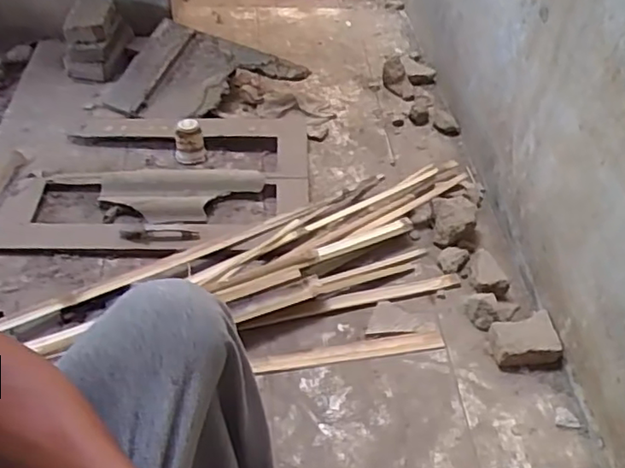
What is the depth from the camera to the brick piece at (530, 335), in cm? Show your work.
Edge pixels: (491, 352), (557, 333)
Physical size across the view ≈ 11.6 cm
Size in the image = √((557 − 491)² + (352 − 333)²) = 69 px
Focal length ≈ 620 px
Distance from the camera = focal length × physical size ÷ size in the image = 620 × 11.6 ÷ 69 = 104.2 cm
